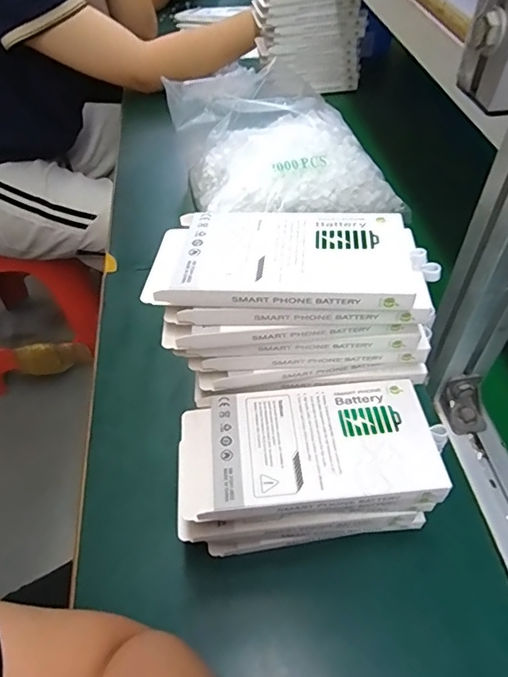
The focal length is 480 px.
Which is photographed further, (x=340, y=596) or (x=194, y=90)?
(x=194, y=90)

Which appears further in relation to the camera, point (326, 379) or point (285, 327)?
point (326, 379)

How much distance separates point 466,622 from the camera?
307mm

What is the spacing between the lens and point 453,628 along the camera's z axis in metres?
0.31

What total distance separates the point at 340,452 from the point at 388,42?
2.761ft

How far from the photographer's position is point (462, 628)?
306mm

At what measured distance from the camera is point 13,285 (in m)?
1.44

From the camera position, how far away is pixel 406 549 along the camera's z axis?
0.34m

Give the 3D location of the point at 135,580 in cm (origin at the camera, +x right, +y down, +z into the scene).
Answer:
(-7.8, 16.1, 31.9)

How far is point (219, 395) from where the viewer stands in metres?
0.32

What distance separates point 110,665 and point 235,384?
163 mm

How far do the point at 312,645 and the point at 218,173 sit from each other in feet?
1.50

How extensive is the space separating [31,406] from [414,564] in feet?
3.40

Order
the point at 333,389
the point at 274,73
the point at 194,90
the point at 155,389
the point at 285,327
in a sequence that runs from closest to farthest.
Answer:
the point at 285,327, the point at 333,389, the point at 155,389, the point at 194,90, the point at 274,73

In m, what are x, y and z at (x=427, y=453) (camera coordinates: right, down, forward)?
(0.101, 0.068, 0.281)

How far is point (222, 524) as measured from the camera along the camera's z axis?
0.985 feet

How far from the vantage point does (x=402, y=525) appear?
0.32 m

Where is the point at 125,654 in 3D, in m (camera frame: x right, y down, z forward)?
(-0.061, 0.151, 0.228)

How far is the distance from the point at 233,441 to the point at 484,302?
19.6cm

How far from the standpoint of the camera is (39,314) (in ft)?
4.78

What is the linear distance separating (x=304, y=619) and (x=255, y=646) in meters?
0.04

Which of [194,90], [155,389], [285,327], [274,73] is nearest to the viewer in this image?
[285,327]

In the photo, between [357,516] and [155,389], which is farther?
[155,389]
